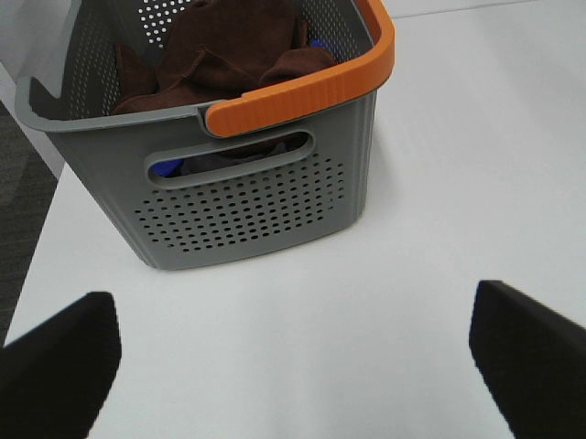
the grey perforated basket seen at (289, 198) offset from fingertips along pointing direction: 24.9 centimetres
